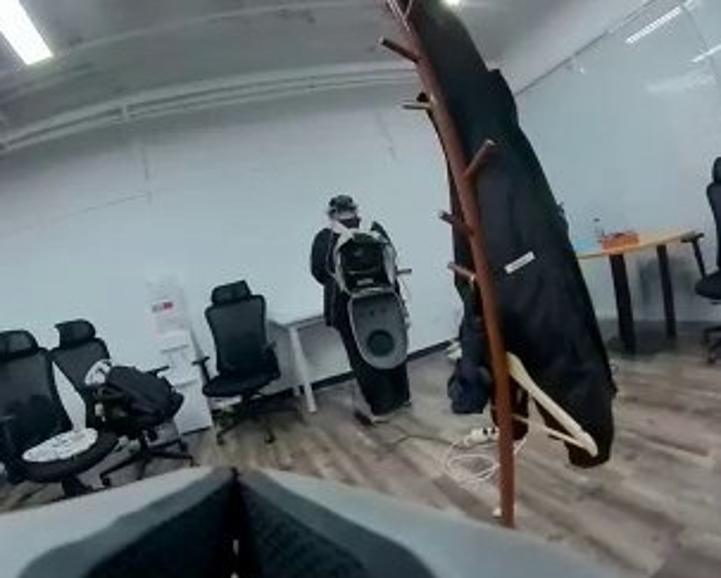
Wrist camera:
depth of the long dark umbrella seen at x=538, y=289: 2.5 feet
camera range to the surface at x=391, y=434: 7.4 feet
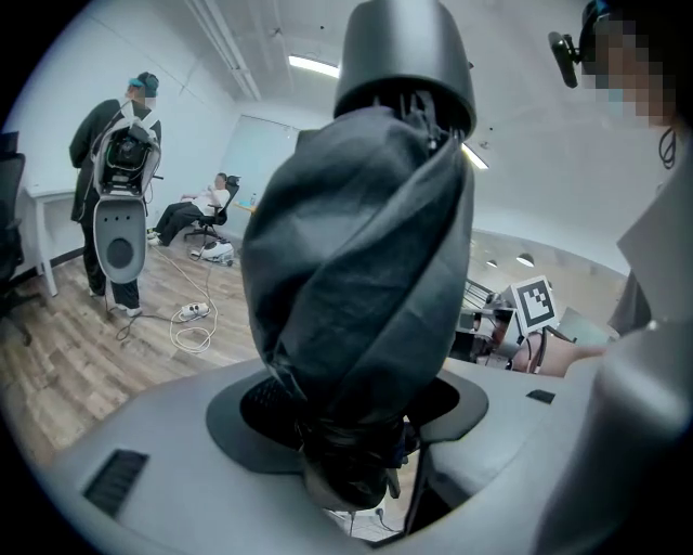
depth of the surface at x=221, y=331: 3.3 feet
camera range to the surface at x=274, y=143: 7.9 feet
